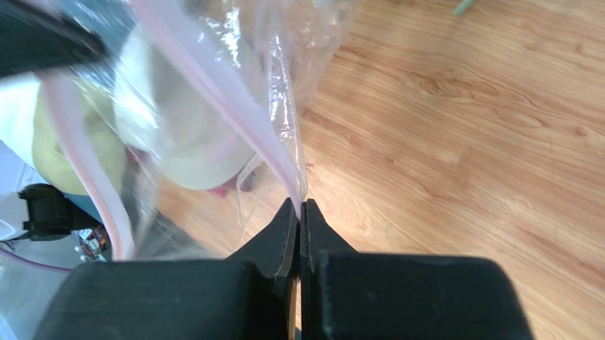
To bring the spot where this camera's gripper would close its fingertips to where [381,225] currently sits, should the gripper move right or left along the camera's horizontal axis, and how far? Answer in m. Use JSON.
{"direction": "right", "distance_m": 0.103}

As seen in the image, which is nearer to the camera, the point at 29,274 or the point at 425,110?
the point at 425,110

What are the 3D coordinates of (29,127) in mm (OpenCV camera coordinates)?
(-424, -65, 475)

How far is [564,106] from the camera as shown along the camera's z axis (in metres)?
0.304

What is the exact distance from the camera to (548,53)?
1.021 feet

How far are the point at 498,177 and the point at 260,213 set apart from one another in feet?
0.998

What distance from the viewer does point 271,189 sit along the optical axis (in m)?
0.431

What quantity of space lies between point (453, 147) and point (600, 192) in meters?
0.134

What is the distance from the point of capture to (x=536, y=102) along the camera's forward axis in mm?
314

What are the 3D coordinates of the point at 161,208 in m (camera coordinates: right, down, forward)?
(-0.245, 0.072, 0.543)

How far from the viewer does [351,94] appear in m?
0.399

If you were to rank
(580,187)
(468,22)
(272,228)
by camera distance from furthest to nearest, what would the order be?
(468,22) > (580,187) > (272,228)

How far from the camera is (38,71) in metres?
0.141

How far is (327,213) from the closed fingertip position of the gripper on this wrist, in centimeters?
26.4

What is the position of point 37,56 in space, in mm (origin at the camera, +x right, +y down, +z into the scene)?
(-118, -51, 136)

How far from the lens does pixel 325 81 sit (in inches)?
16.35

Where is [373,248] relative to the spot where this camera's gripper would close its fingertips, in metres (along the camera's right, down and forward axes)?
(0.094, 0.082, 0.230)

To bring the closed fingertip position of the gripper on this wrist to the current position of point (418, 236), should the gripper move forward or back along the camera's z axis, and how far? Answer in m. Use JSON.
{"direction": "forward", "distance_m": 0.209}

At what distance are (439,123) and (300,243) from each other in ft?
1.032

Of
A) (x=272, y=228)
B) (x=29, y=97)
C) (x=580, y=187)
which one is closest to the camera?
(x=272, y=228)

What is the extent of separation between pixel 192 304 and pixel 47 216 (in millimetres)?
599

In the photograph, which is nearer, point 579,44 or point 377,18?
point 579,44

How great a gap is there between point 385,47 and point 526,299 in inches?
12.67

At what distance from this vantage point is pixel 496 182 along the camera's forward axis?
32.7cm

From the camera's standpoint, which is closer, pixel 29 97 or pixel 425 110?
pixel 425 110

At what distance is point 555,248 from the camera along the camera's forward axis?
0.993ft

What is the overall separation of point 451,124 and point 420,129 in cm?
3.3
